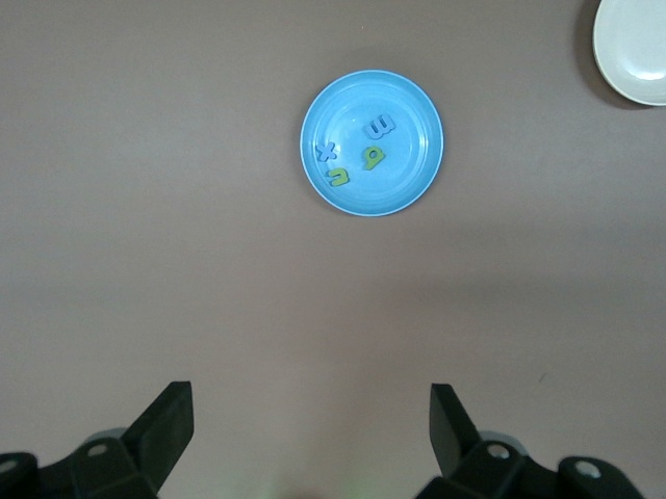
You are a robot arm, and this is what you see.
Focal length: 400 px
[INFO] estimated 3D distance, the blue plate located at (x=410, y=172) to the cream plate located at (x=635, y=47): 0.347 m
[INFO] width of the blue plate located at (x=410, y=172) in scene: 0.201 m
[INFO] the blue plate located at (x=410, y=172) distance from viewpoint: 0.581 m
